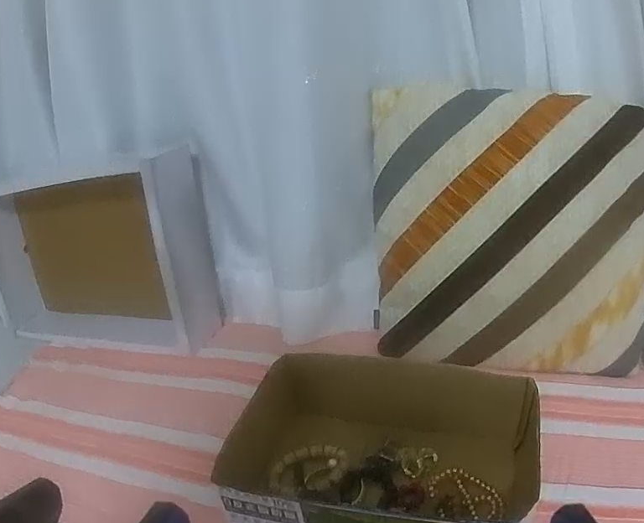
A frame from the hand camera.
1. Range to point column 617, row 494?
~17 inches
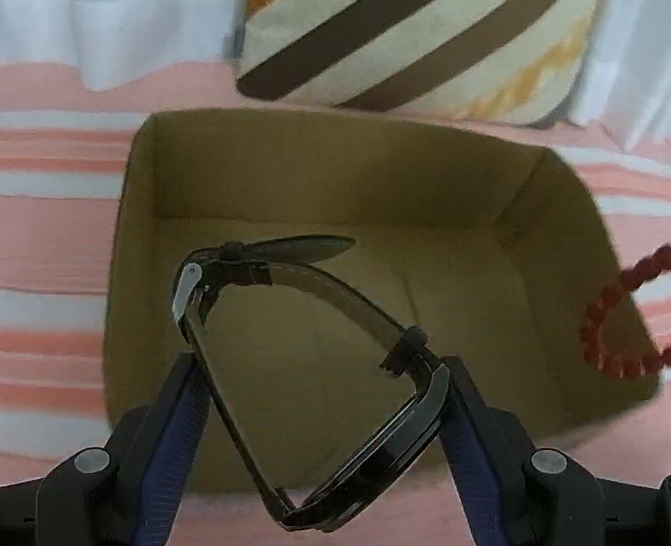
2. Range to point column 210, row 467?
~9 inches
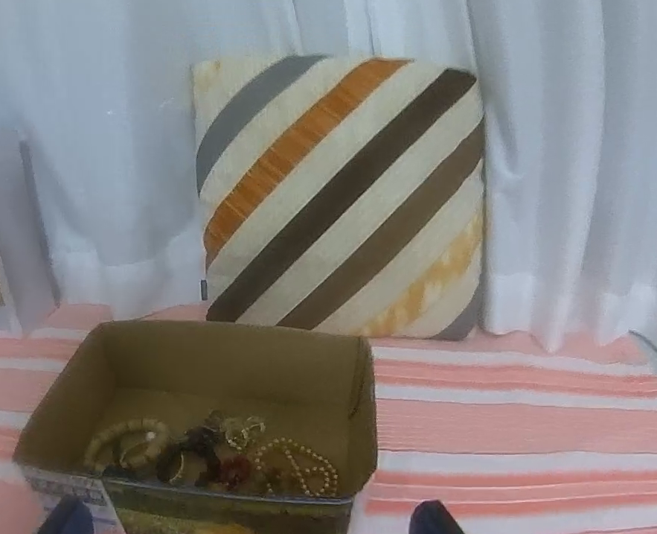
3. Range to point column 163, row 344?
~18 inches
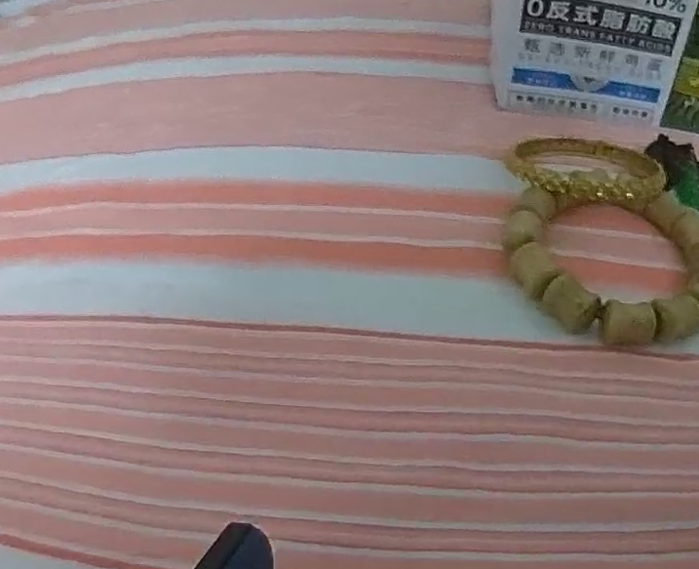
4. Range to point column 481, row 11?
~17 inches
